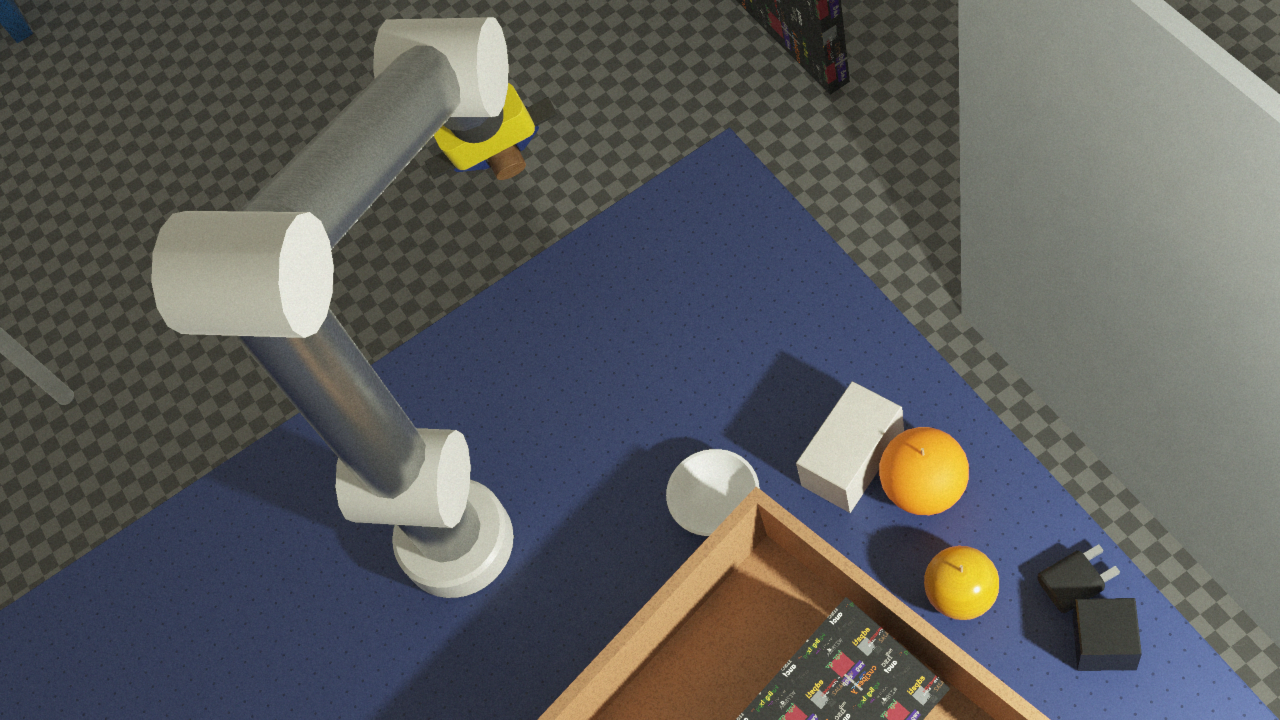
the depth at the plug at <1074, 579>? 124 centimetres
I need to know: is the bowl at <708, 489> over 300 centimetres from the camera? no
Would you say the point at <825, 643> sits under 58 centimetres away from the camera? no
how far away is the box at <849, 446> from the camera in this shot 130 centimetres
